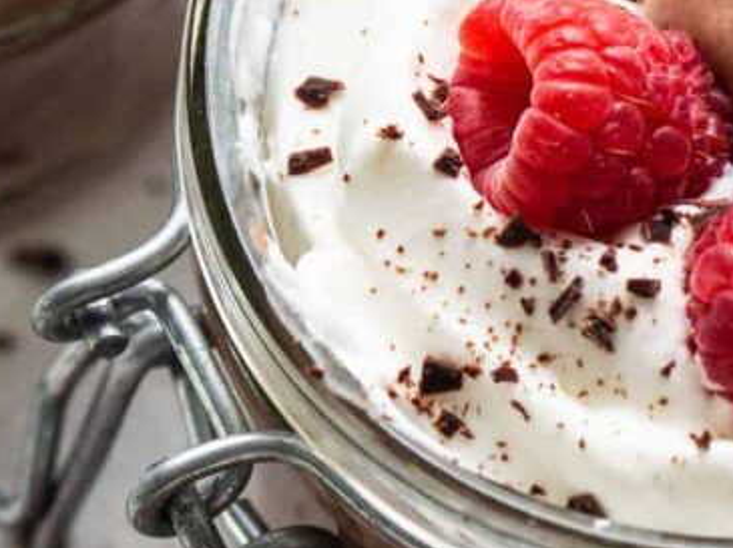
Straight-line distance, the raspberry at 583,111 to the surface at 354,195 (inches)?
about 1.0 inches
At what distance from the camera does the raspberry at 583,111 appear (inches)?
about 9.1 inches
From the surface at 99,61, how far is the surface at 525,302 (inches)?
about 3.4 inches
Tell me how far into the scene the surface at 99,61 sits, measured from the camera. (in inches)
about 12.2 inches
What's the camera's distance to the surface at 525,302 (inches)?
about 9.5 inches
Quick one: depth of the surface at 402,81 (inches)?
about 9.8 inches
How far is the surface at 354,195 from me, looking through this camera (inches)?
about 9.7 inches
